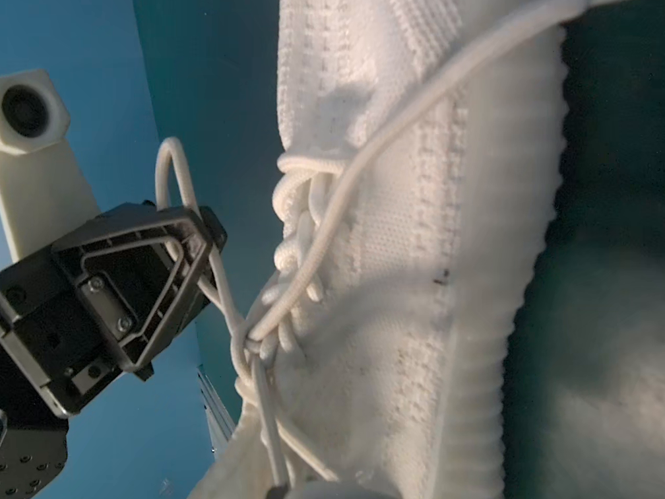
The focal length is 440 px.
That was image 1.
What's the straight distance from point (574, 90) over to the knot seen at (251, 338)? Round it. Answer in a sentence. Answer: Between point (574, 90) and the knot seen at (251, 338), the distance is 11 centimetres.
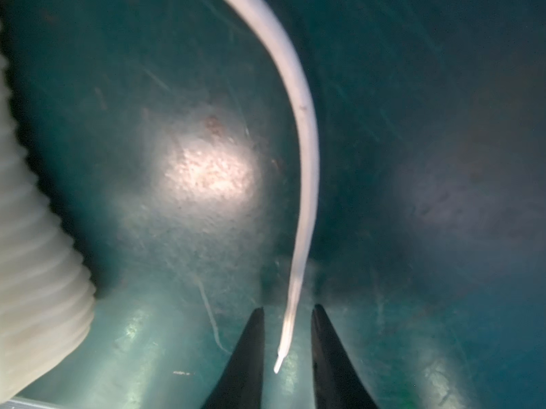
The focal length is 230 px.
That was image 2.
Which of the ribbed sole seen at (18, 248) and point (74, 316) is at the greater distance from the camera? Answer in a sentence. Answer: Comparing how far the ribbed sole seen at (18, 248) and point (74, 316) are from the camera, the farther is point (74, 316).
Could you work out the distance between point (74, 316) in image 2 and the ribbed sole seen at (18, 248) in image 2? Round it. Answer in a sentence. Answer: The direct distance between point (74, 316) in image 2 and the ribbed sole seen at (18, 248) in image 2 works out to 4 centimetres.
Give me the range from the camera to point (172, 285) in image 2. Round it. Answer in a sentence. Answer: Seen from the camera, point (172, 285) in image 2 lies at a depth of 11 centimetres.
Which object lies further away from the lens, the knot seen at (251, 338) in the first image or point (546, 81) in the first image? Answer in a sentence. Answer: Comparing the knot seen at (251, 338) in the first image with point (546, 81) in the first image, the object at greater depth is the knot seen at (251, 338) in the first image.
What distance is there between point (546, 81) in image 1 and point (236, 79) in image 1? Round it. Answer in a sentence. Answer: The Euclidean distance from point (546, 81) in image 1 to point (236, 79) in image 1 measures 24 centimetres.
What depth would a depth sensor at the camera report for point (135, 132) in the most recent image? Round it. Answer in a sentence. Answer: The distance between the camera and point (135, 132) in the most recent image comes out to 7 centimetres.
